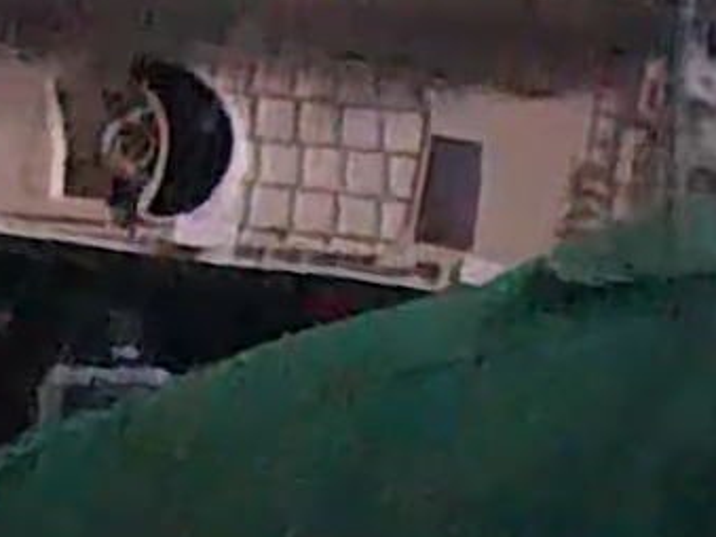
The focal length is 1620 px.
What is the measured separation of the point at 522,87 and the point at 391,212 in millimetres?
91

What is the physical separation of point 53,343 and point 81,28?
0.154 m

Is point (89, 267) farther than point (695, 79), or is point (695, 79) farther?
point (695, 79)

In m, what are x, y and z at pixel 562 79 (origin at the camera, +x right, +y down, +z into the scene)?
(0.097, -0.089, 0.759)

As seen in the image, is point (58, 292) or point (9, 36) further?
point (9, 36)

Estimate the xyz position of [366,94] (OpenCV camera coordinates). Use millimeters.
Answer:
(4, -82, 758)

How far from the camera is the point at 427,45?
0.744m

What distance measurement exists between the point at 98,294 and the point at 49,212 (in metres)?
0.057

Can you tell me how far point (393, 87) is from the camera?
0.759 meters

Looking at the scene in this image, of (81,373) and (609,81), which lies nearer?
(81,373)

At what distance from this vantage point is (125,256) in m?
0.670

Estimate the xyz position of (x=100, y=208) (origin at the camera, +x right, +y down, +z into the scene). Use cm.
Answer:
(-11.3, -2.7, 71.5)

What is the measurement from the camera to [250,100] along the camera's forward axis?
0.748m

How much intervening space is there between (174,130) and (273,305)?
0.113 metres

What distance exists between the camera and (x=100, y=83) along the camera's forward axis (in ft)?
2.438

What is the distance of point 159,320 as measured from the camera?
67.1 cm

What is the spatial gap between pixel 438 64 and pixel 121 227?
0.542 feet

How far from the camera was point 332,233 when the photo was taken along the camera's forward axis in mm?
728

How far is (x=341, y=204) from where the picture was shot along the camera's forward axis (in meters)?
0.735

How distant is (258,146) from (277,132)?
0.012 m

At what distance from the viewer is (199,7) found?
0.747 m
